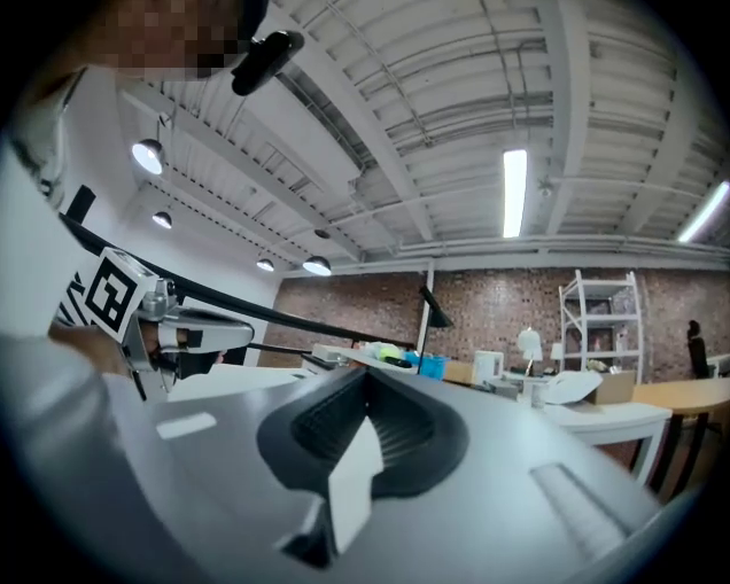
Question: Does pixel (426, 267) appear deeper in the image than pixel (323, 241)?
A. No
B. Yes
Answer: A

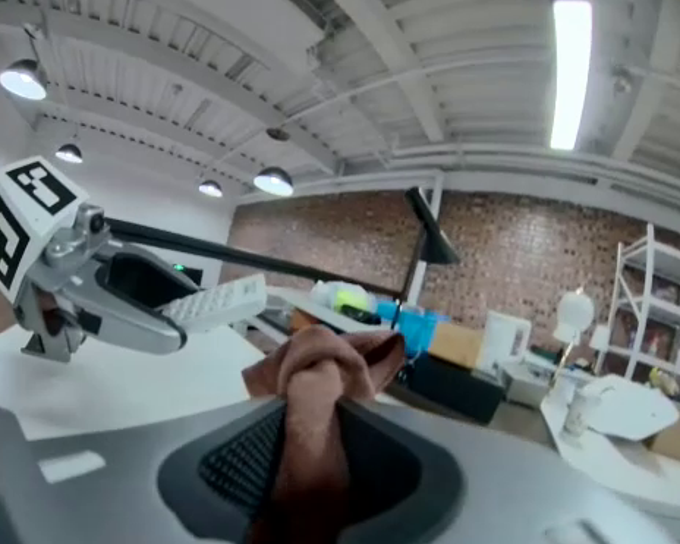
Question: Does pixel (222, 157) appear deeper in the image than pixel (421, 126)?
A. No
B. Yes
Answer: B

